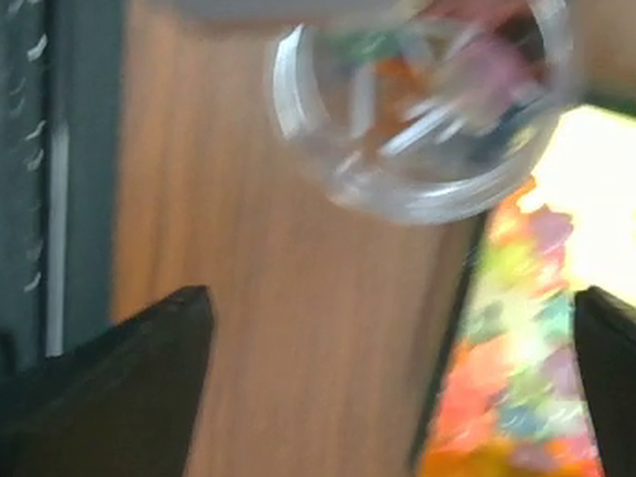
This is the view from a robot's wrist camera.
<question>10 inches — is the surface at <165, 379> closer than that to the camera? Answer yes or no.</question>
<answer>yes</answer>
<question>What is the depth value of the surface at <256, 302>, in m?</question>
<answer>0.323 metres</answer>
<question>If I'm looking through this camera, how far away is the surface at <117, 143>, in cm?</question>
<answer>30.8 centimetres</answer>
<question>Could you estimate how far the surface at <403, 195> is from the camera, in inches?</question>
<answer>6.4 inches</answer>
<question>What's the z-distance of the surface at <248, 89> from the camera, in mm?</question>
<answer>285 millimetres</answer>
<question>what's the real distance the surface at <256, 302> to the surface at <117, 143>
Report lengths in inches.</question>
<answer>3.5 inches</answer>
